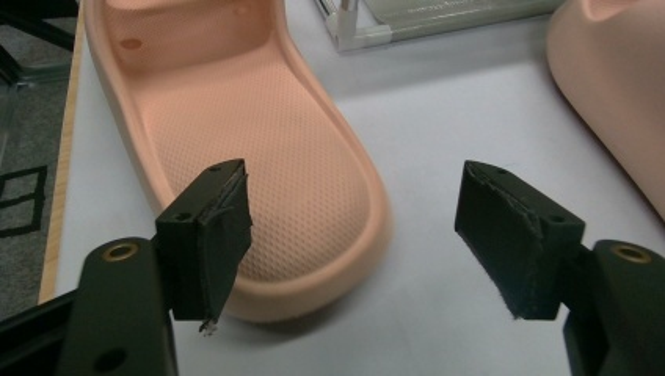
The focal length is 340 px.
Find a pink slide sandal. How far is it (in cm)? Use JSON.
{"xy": [215, 94], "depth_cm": 15.8}
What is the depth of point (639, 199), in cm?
16.8
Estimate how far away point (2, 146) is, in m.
0.947
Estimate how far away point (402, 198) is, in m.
0.163
